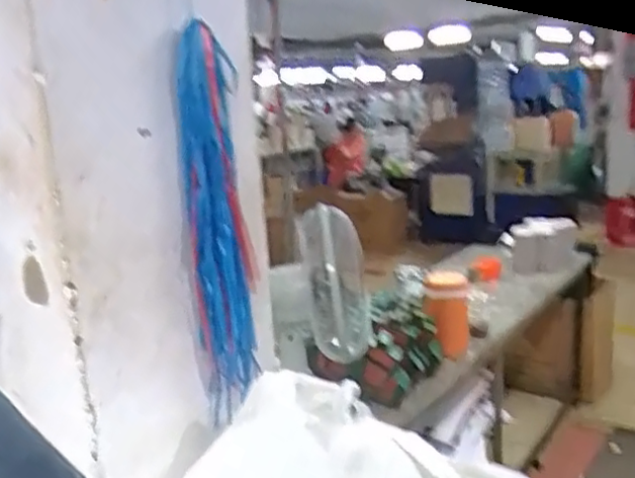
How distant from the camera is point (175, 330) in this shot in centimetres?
117.3

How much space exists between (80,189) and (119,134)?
0.139 meters

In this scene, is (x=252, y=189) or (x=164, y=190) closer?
(x=164, y=190)

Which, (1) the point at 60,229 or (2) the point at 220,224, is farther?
(2) the point at 220,224

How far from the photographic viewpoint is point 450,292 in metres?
1.981

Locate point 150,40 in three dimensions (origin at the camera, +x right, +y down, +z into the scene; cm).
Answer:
(-26.7, -31.7, 106.5)

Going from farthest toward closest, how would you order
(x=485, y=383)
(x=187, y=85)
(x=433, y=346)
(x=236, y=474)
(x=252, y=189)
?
(x=485, y=383) → (x=433, y=346) → (x=252, y=189) → (x=187, y=85) → (x=236, y=474)

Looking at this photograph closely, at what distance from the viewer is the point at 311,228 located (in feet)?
4.932

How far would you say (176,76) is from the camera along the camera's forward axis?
1.089 meters

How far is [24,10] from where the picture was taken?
926mm

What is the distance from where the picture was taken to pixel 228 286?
1.186 meters

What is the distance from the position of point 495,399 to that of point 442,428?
0.730 m

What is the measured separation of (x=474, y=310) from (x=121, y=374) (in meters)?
1.270

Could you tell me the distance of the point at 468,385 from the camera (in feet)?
5.625

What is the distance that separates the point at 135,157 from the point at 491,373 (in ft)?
5.390

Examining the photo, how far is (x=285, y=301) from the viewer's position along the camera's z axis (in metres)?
1.507

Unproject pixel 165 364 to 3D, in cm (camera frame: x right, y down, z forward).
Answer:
(-26.5, 21.7, 116.2)

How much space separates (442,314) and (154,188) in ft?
3.985

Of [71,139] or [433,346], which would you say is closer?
[71,139]

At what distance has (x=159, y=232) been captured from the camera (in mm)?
1139

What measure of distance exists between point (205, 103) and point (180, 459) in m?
0.605

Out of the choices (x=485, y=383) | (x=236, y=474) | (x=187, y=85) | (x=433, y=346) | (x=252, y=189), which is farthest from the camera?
(x=485, y=383)

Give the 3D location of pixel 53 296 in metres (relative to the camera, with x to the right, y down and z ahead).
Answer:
(-0.394, 0.085, 0.996)
